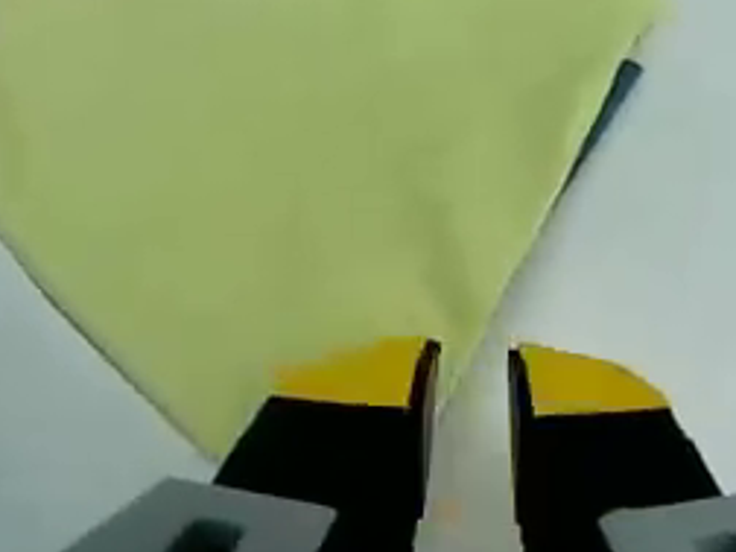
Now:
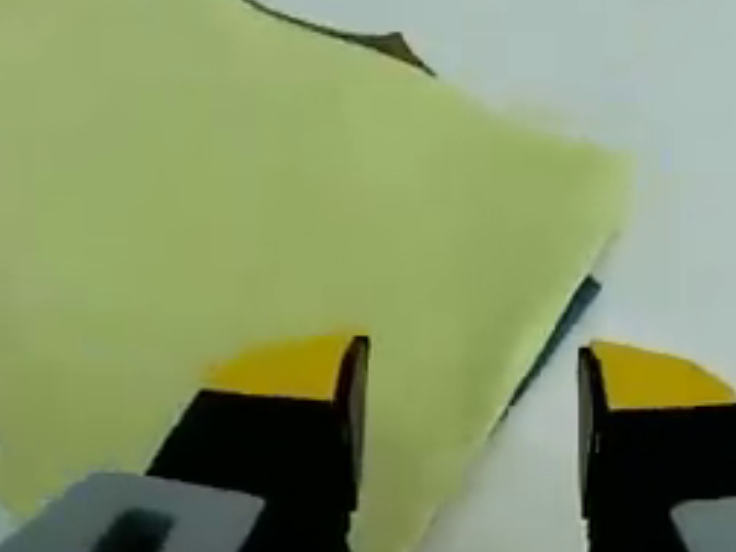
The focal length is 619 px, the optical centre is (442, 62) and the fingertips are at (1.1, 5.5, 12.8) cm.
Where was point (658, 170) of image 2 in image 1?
out of view
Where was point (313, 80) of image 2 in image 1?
out of view
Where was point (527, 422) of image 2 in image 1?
[578, 212]
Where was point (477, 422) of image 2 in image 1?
[531, 217]
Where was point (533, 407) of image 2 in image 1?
[584, 195]
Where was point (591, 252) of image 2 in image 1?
[627, 39]
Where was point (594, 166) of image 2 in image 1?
out of view
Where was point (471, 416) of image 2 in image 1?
[526, 212]
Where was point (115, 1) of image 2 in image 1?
out of view
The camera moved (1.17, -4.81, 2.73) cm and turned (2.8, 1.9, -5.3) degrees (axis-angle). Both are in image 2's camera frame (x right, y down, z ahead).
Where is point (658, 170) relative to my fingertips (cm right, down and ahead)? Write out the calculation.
In image 1: out of view, so can't triangulate
Depth by eye ≈ 20.2 cm
Right of the camera ≈ 7.4 cm
Down from the camera ≈ 3.7 cm
Offset = (right, down, depth) - fingertips = (7.4, 3.7, 20.2) - (1.1, 5.5, 12.8) = (6.3, -1.8, 7.4) cm
Between the fingers? no
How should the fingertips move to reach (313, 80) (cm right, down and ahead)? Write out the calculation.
In image 1: out of view, so can't triangulate
Depth by eye ≈ 23.9 cm
Right of the camera = (x - centre x) × depth / focal length = (313 - 442) × 23.9 / 619 = -5.0 cm
Down from the camera = (y - centre y) × depth / focal length = (80 - 62) × 23.9 / 619 = 0.7 cm
Offset = (right, down, depth) - fingertips = (-5.0, 0.7, 23.9) - (1.1, 5.5, 12.8) = (-6.1, -4.8, 11.1) cm
Between the fingers? no
